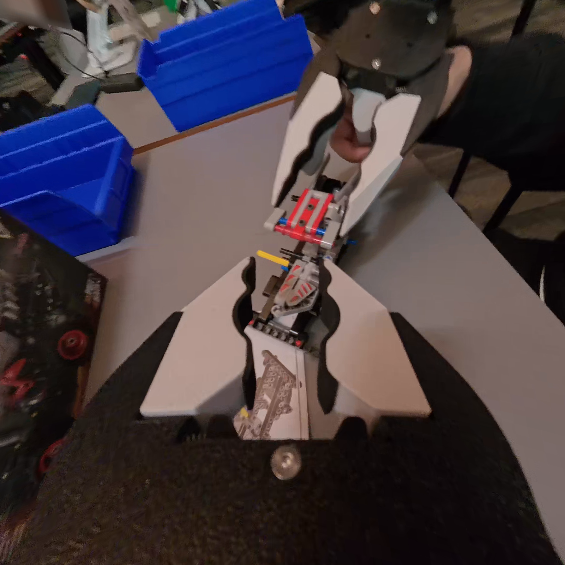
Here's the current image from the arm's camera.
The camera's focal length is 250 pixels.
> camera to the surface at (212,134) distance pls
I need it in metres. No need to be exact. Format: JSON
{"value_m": 0.48}
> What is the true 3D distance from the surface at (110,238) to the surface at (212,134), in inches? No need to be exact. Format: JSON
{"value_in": 11}
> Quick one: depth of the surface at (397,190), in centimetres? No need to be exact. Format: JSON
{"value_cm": 31}
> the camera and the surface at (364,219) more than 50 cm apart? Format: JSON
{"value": false}
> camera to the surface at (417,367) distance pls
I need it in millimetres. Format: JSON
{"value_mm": 73}
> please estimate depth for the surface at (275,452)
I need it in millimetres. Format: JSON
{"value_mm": 51}
